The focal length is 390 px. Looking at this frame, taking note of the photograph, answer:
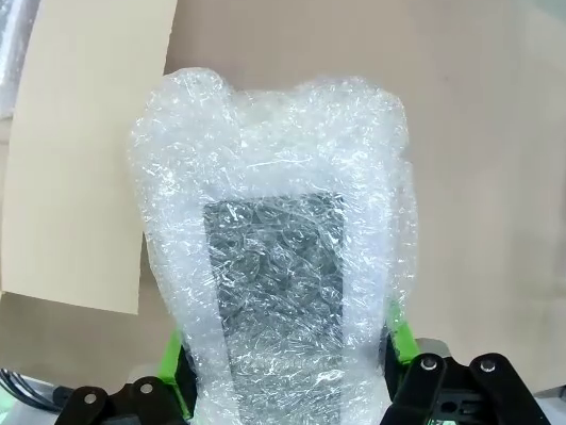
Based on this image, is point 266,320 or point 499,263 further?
point 499,263

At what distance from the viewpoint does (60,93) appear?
10.18 inches

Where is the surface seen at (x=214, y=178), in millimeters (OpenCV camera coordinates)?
(-21, -10, 116)

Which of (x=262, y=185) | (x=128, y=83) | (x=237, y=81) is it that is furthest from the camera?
(x=237, y=81)

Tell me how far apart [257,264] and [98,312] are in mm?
326

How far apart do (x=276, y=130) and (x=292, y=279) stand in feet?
0.158

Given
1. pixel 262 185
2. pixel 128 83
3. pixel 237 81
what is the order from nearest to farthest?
1. pixel 262 185
2. pixel 128 83
3. pixel 237 81

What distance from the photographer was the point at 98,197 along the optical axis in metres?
0.270

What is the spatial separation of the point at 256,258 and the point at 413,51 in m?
0.473

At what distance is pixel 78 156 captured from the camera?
0.265 metres

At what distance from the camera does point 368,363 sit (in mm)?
133

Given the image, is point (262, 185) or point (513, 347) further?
point (513, 347)

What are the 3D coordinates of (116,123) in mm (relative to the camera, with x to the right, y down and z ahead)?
(-127, -69, 273)

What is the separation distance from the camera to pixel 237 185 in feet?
0.386

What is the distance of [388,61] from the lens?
0.476m

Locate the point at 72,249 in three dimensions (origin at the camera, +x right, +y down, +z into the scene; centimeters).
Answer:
(-16.1, 2.9, 26.5)

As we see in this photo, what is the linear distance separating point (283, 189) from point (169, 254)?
43 millimetres

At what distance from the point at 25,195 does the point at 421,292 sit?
476 millimetres

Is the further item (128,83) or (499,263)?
(499,263)

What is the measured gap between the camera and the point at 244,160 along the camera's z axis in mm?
115

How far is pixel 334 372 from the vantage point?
13.4cm

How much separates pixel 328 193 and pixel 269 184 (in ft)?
0.060

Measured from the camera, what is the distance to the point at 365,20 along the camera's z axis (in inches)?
18.32
